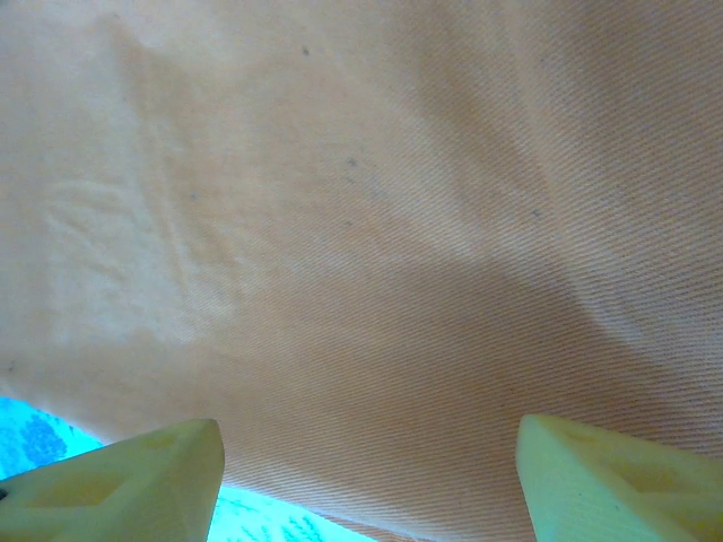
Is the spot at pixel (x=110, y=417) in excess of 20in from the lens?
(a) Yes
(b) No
(b)
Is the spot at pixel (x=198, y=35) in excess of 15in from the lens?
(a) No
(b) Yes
(a)
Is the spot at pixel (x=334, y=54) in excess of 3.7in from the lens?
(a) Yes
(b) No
(a)
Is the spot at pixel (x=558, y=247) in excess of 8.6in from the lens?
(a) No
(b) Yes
(a)
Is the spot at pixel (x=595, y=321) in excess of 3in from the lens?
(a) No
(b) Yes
(b)
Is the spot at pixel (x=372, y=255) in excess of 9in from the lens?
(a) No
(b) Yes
(a)
